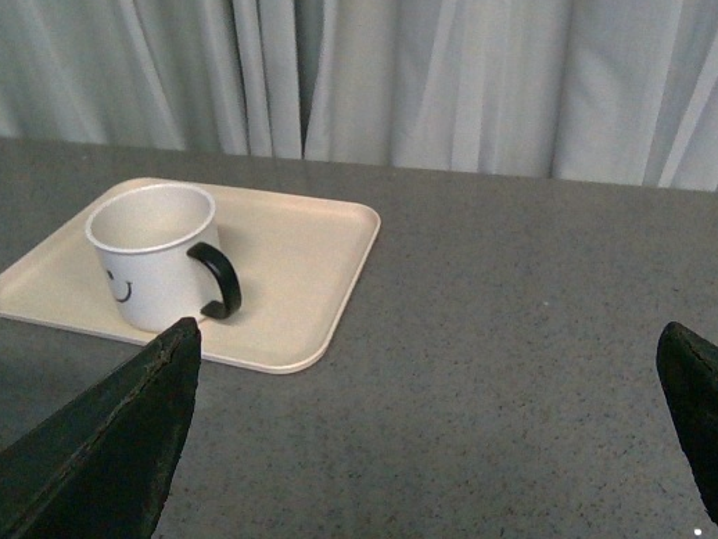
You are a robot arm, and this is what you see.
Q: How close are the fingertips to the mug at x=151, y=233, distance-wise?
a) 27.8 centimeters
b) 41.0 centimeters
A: b) 41.0 centimeters
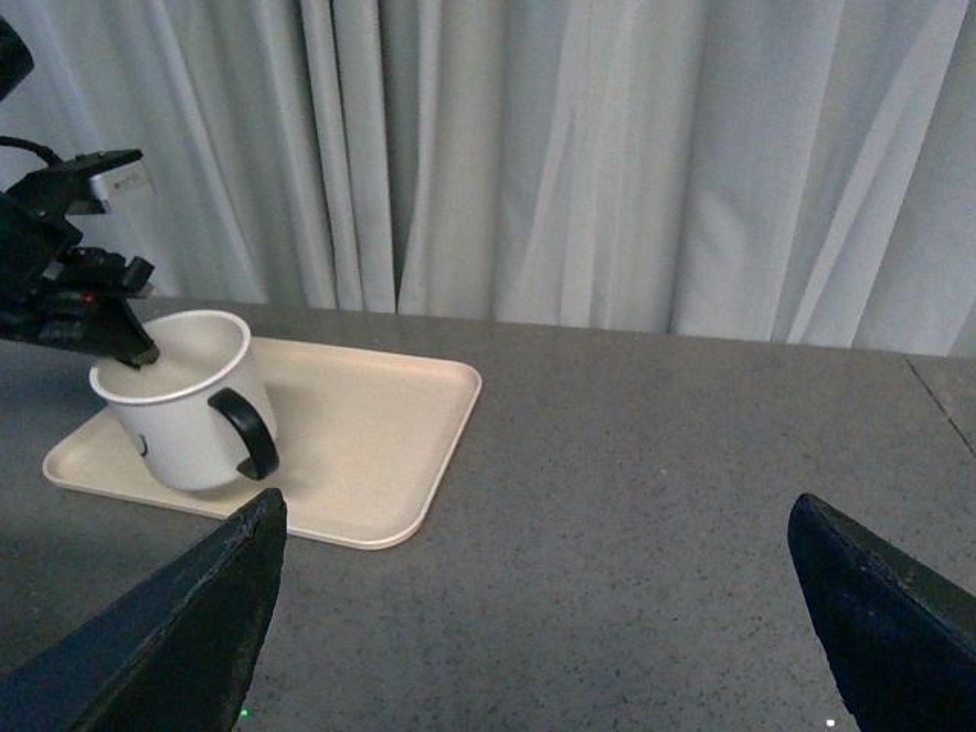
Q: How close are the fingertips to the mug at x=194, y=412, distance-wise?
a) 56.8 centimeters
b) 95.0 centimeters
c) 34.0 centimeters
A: c) 34.0 centimeters
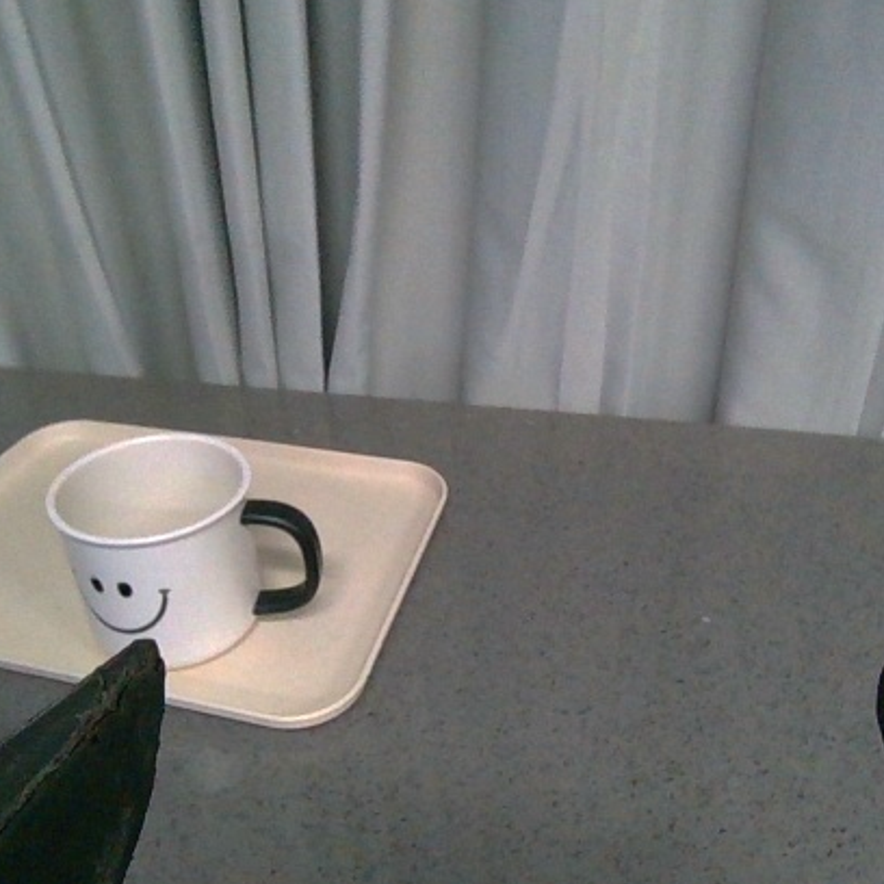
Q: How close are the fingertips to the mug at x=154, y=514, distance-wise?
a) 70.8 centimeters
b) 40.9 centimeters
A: b) 40.9 centimeters
